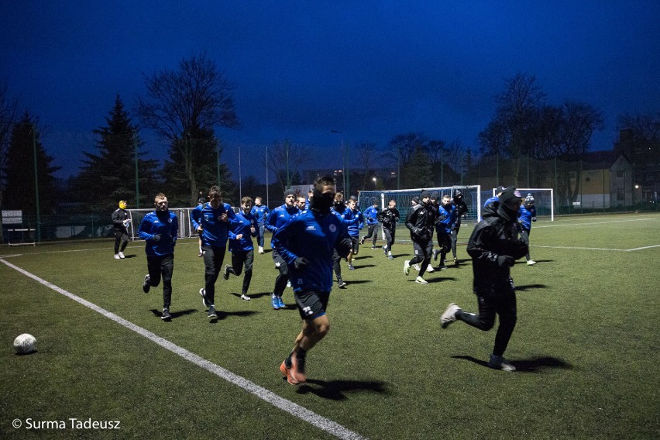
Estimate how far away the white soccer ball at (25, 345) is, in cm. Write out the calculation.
Opposite edges: (13, 343), (36, 343)
True span ≈ 32.2 cm
Span in the image = 36 - 13 = 23 px
Focal length ≈ 470 px
Depth = focal length · true span / span in the image = 470 · 32.2 / 23 = 658.0 cm
